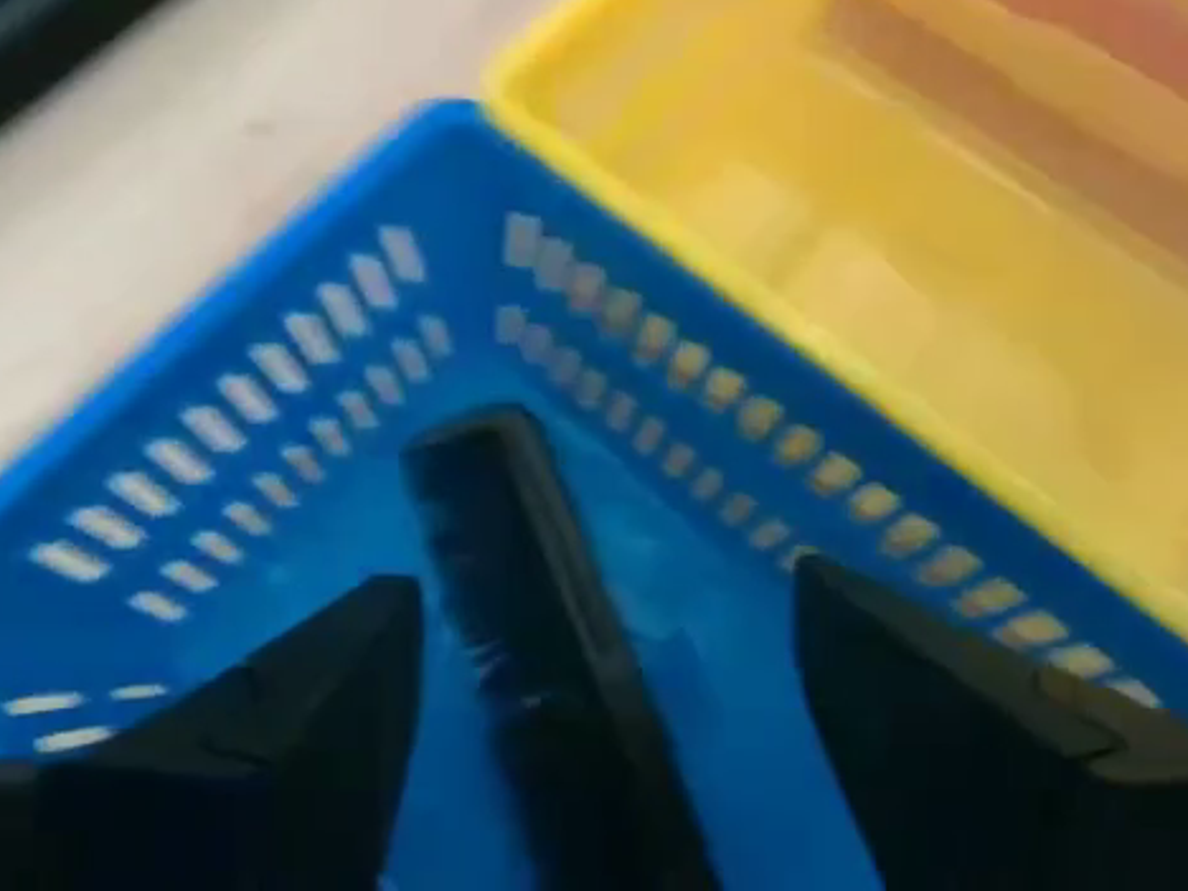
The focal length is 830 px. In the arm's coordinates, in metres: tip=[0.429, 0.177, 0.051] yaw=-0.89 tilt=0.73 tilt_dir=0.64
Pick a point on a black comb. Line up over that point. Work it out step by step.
Black comb: at (521, 623)
Spot straight below the gripper: (578, 629)
Error right in the picture ≈ -0.010 m
Error up in the picture ≈ 0.003 m
Picture right, in the arm's axes = (cos(yaw), sin(yaw)) = (cos(-0.89), sin(-0.89)) = (0.629, -0.777)
Picture up, in the arm's axes = (-sin(yaw), cos(yaw)) = (0.777, 0.629)
Move = error right × picture right + error up × picture up = -0.010 × (0.629, -0.777) + 0.003 × (0.777, 0.629) = (-0.004, 0.010) m
Target = tip + move = (0.429, 0.177) + (-0.004, 0.010) = (0.425, 0.187) m
Length of the move = √((-0.004)² + 0.010²) = 0.011 m
Lined up to begin with (within 0.02 m)? 0.011 < 0.02, so yes
